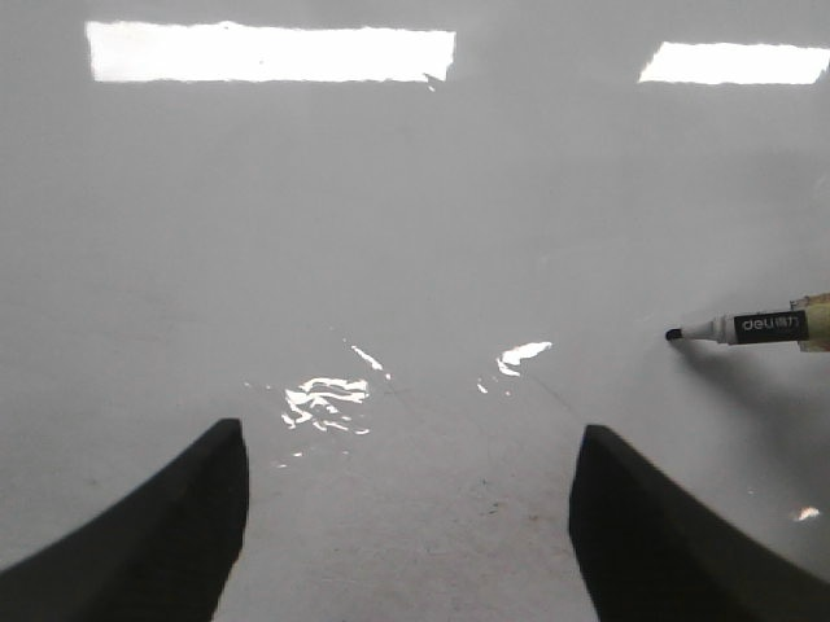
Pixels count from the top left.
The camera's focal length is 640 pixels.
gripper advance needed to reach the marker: 14.7 centimeters
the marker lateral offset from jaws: 16.6 centimeters to the right
